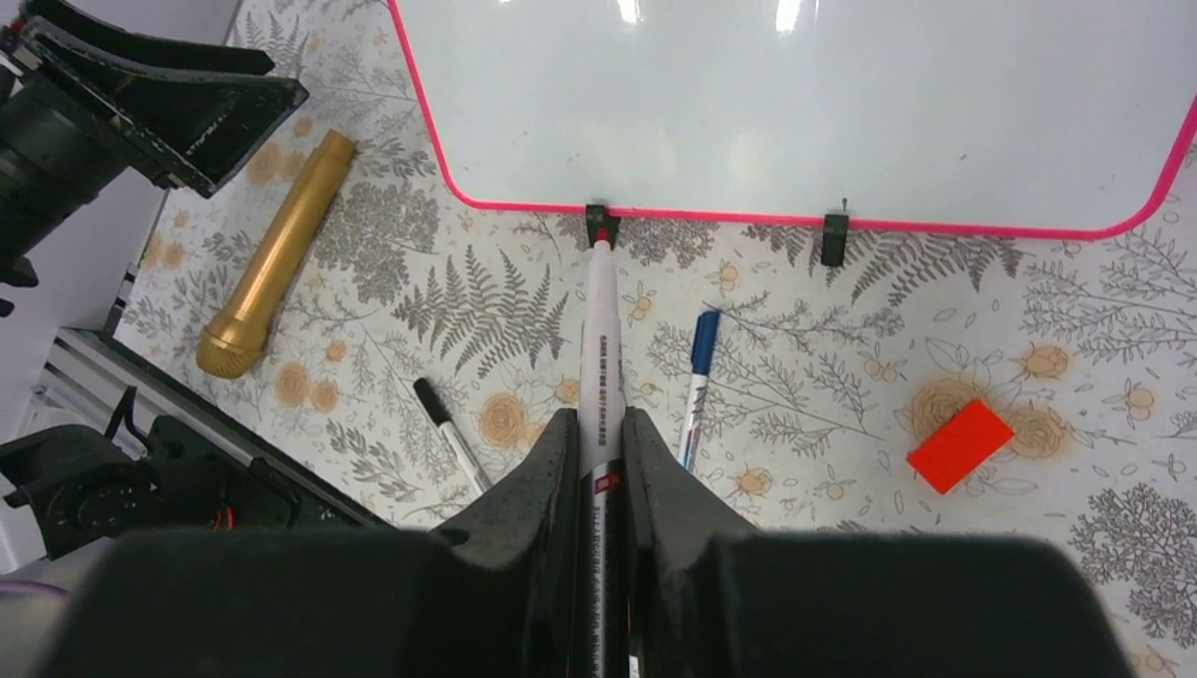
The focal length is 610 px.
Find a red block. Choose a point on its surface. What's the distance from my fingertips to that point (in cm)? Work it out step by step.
Where the fingertips would meet: pixel (600, 421), depth ~ 14.9 cm
Red block: pixel (974, 434), depth ~ 32.8 cm
Ahead = object depth - fingertip depth = 32.8 - 14.9 = 17.9 cm
Right of the fingertips ~ 20.1 cm
Down from the fingertips ~ 2.9 cm
Total distance = sqrt(ahead**2 + right**2 + down**2) = sqrt(17.9**2 + 20.1**2 + 2.9**2) = 27.1 cm
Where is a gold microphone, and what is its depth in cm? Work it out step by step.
Position in the image: (235, 332)
Edge pixels: (211, 375), (353, 144)
Span in pixels = sqrt((353 - 211)**2 + (375 - 144)**2) = 271 px
Real span ~ 23.1 cm
Depth = focal length * real span / span in pixels = 610 * 23.1 / 271 = 52.0 cm
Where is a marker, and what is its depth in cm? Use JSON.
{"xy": [425, 394], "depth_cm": 46.7}
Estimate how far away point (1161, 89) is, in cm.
26.1
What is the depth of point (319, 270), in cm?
53.5
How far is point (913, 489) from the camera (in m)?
0.346
